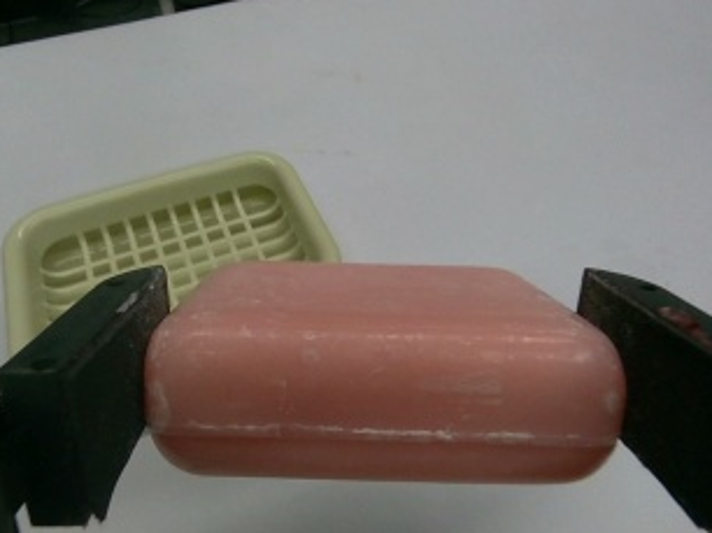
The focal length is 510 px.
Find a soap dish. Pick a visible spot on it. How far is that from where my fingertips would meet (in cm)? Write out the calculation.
Where the fingertips would meet: at (367, 294), depth ≈ 11.2 cm
Soap dish: at (224, 212), depth ≈ 23.1 cm
Ahead = object depth − fingertip depth = 23.1 − 11.2 = 11.9 cm
Right of the fingertips ≈ -5.4 cm
Down from the fingertips ≈ -3.0 cm
Total distance = √(ahead² + right² + down²) = √(11.9² + (-5.4)² + (-3.0)²) = 13.4 cm
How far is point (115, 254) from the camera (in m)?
0.216
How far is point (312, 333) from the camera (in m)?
0.071
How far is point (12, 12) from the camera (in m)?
1.429
